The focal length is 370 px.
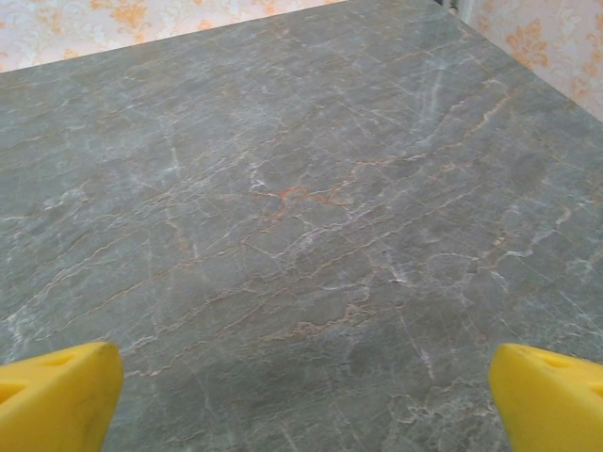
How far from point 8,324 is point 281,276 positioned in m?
0.136

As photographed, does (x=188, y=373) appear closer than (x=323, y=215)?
Yes

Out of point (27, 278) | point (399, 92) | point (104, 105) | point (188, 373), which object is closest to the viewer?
point (188, 373)

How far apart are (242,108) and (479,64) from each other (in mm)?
190

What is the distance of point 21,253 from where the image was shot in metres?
0.207

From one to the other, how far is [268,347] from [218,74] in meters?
0.248

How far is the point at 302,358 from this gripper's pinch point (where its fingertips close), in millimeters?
66

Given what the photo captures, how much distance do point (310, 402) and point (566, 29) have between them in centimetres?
36.1

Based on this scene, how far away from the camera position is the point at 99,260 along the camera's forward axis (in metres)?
0.199

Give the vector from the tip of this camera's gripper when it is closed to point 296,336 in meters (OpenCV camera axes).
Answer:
(-0.004, 0.015, 0.069)

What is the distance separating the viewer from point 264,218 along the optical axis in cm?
20.7

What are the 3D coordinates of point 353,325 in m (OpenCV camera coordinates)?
(0.021, 0.045, 0.163)

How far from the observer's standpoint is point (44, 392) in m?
0.069

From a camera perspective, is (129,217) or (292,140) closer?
(129,217)

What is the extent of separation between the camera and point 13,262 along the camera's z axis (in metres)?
0.204

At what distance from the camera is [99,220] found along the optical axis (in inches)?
8.59

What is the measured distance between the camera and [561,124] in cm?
23.6

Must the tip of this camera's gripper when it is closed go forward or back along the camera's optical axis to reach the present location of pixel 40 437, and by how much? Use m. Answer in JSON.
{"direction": "back", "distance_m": 0.025}

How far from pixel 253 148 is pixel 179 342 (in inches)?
5.31

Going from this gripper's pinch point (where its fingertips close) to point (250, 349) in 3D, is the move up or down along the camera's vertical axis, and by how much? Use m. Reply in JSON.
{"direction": "down", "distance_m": 0.020}

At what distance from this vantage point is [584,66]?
302 mm

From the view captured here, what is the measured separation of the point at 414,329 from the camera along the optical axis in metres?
0.160

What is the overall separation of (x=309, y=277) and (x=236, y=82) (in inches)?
7.89

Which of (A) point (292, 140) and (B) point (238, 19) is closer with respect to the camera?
(A) point (292, 140)

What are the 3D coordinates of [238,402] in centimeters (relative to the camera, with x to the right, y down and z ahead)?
(-2.7, 7.2, 14.7)

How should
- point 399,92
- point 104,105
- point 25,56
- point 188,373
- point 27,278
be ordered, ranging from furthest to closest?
point 25,56
point 104,105
point 399,92
point 27,278
point 188,373

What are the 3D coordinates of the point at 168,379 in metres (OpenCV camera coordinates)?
(-0.058, 0.066, 0.155)
